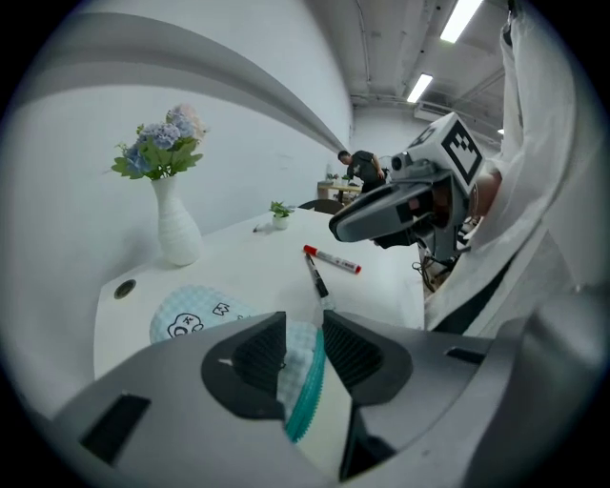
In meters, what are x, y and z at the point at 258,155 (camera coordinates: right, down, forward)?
(-0.303, -0.549, 0.793)

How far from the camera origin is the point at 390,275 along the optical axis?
0.27 metres

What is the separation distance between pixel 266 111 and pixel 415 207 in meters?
1.08

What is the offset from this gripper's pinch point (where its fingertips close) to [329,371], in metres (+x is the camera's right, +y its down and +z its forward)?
(0.017, 0.089, 0.017)

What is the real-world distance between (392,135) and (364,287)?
16.977 ft

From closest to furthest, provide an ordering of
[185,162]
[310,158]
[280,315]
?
1. [280,315]
2. [185,162]
3. [310,158]

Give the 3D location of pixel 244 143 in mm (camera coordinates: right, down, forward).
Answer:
(-345, -552, 661)

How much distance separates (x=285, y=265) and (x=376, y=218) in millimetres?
221

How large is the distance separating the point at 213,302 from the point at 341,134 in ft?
9.61

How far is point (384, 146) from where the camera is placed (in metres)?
3.57

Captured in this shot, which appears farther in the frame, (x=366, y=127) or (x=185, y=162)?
(x=366, y=127)

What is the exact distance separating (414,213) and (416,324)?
17.1 cm

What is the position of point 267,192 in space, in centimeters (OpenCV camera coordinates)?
(-28.3, -36.5, 96.7)

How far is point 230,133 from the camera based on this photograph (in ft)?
1.82

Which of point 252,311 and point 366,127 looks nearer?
point 252,311

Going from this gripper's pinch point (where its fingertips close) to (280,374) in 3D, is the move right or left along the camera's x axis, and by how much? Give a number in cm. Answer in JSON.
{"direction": "left", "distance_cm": 3.3}

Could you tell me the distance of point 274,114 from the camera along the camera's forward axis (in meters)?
0.80

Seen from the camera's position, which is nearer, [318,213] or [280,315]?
[280,315]

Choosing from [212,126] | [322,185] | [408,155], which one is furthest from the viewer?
[322,185]

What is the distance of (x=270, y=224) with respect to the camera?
51.2cm

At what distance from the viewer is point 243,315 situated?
0.14 m

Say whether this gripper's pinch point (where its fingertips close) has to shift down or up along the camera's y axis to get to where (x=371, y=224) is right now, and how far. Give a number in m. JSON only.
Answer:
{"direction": "up", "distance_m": 0.071}

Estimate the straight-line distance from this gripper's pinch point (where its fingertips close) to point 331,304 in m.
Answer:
0.11

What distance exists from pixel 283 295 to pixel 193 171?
1.995ft

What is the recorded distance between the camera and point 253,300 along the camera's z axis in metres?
0.22

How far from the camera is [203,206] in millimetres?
542

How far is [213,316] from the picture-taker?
12.6cm
